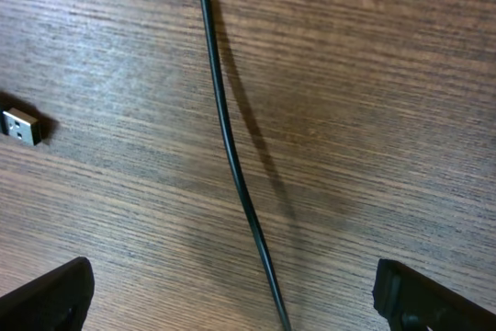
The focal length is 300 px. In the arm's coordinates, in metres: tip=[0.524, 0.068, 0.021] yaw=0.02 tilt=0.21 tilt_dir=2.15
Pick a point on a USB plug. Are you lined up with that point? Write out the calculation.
USB plug: pixel (10, 119)
Going straight down, the gripper lands at: (246, 231)
Offset right in the picture ≈ -0.094 m
Offset up in the picture ≈ 0.045 m
Picture right, in the arm's axes = (cos(yaw), sin(yaw)) = (cos(0.02), sin(0.02)) = (1.000, 0.020)
Picture up, in the arm's axes = (-sin(yaw), cos(yaw)) = (-0.020, 1.000)
Move = offset right × picture right + offset up × picture up = -0.094 × (1.000, 0.020) + 0.045 × (-0.020, 1.000) = (-0.095, 0.043) m
Target = tip + move = (0.524, 0.068) + (-0.095, 0.043) = (0.429, 0.111) m
Distance to move = √((-0.095)² + 0.043²) = 0.104 m
Lined up (within 0.02 m)? 0.104 ≥ 0.02, so no
